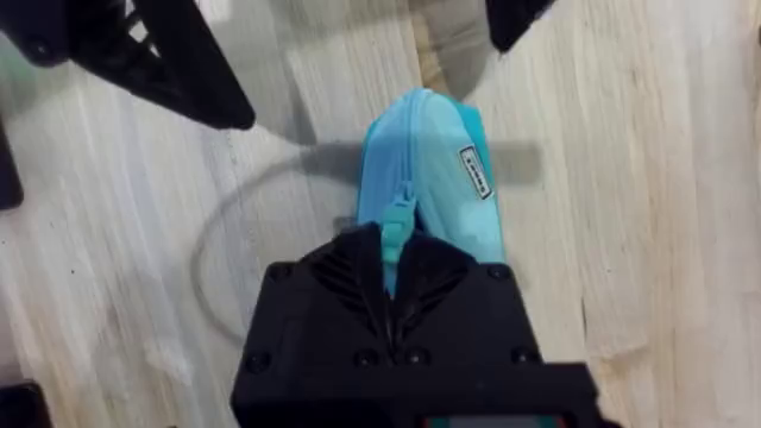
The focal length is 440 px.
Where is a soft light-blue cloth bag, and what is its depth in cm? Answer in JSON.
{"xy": [431, 178], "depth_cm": 22.4}
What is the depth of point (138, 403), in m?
0.325
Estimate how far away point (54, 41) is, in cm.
12.3
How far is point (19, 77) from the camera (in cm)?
29.2
